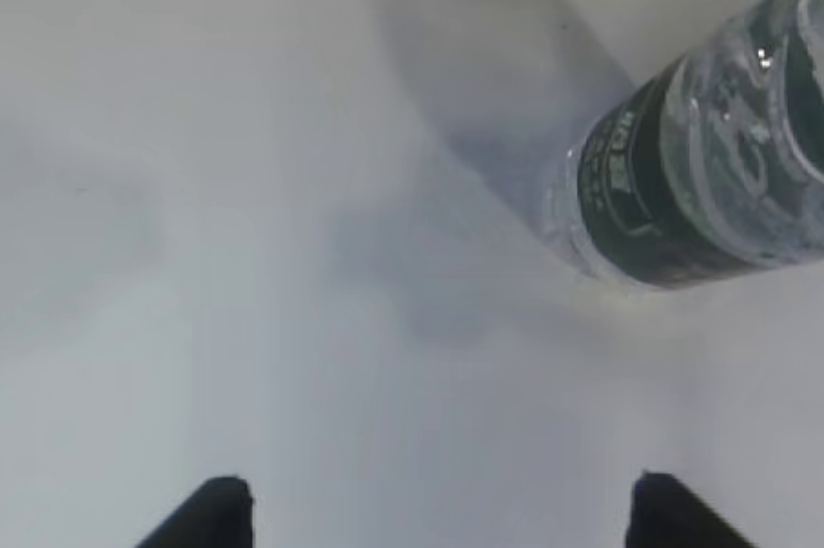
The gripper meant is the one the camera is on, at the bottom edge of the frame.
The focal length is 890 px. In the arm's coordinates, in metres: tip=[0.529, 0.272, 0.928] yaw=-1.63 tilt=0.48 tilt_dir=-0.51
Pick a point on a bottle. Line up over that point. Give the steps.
Bottle: pixel (752, 135)
Spot straight below the gripper: (322, 441)
Error right in the image ≈ 0.074 m
Error up in the image ≈ 0.070 m
Image right, in the arm's axes = (cos(yaw), sin(yaw)) = (cos(-1.63), sin(-1.63)) = (-0.059, -0.998)
Image up, in the arm's axes = (-sin(yaw), cos(yaw)) = (0.998, -0.059)
Move = error right * image right + error up * image up = 0.074 * (-0.059, -0.998) + 0.070 * (0.998, -0.059) = (0.065, -0.078) m
Target = tip + move = (0.529, 0.272) + (0.065, -0.078) = (0.594, 0.194) m
Length of the move = sqrt(0.065^2 + (-0.078)^2) = 0.102 m
Lined up before moving (within 0.02 m)? 0.102 >= 0.02, so no
